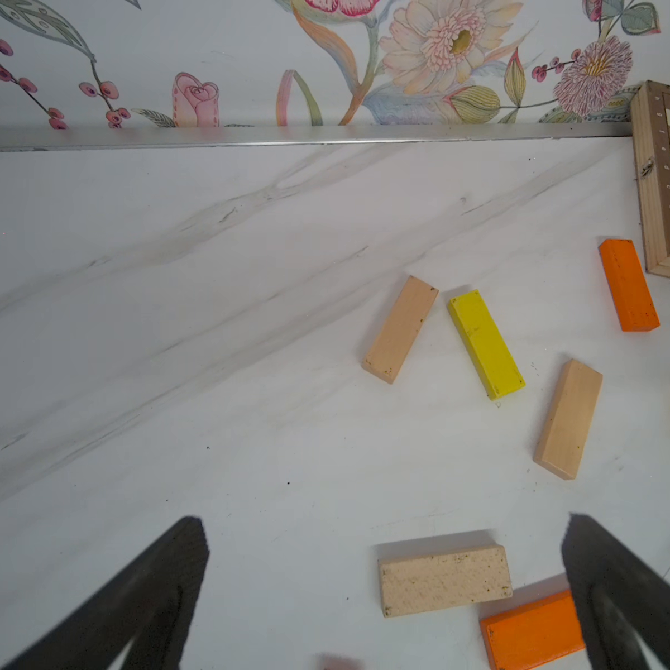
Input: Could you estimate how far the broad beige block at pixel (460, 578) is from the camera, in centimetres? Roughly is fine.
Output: 25 centimetres
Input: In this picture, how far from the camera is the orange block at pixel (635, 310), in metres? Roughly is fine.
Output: 0.35 metres
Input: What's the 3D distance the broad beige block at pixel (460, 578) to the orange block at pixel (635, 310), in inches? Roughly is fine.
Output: 10 inches
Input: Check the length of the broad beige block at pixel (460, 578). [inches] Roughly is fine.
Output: 3 inches
